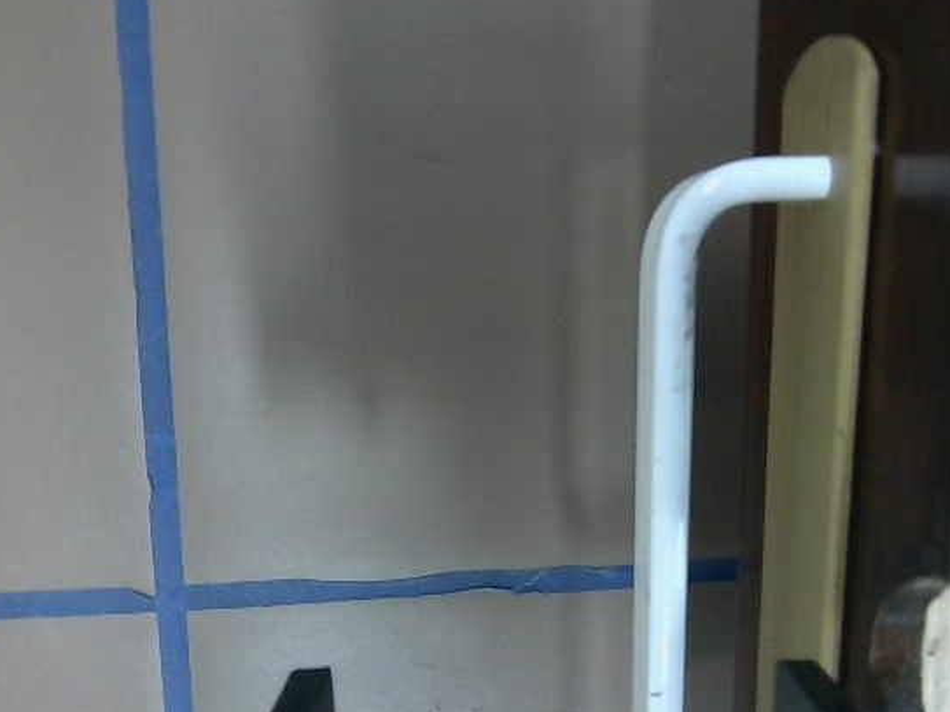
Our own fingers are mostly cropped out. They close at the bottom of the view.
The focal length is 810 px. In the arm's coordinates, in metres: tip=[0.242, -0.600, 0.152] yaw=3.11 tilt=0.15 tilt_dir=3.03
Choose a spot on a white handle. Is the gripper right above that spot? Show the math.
White handle: at (702, 196)
Where the gripper would land: (462, 503)
Error right in the image ≈ 0.027 m
Error up in the image ≈ 0.095 m
Image right, in the arm's axes = (cos(yaw), sin(yaw)) = (cos(3.11), sin(3.11)) = (-1.000, 0.032)
Image up, in the arm's axes = (-sin(yaw), cos(yaw)) = (-0.032, -1.000)
Move = error right × image right + error up × image up = 0.027 × (-1.000, 0.032) + 0.095 × (-0.032, -1.000) = (-0.030, -0.094) m
Goal = tip + move = (0.242, -0.600) + (-0.030, -0.094) = (0.212, -0.694) m
Distance to move = √((-0.030)² + (-0.094)²) = 0.099 m
Lined up (within 0.02 m)? 0.099 ≥ 0.02, so no
